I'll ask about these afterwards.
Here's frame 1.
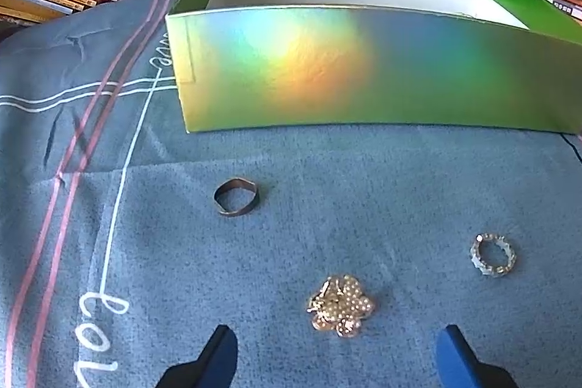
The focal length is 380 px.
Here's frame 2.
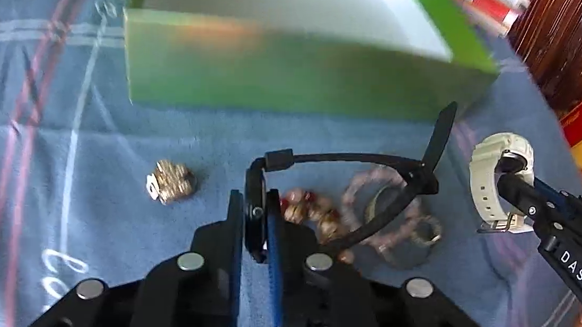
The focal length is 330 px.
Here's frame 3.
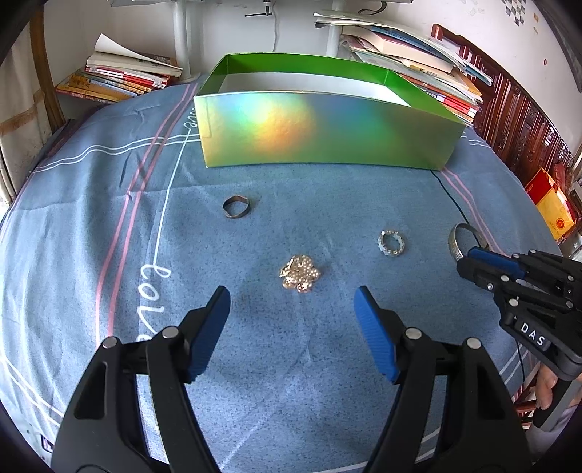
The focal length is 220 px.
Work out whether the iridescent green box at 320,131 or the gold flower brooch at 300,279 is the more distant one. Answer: The iridescent green box.
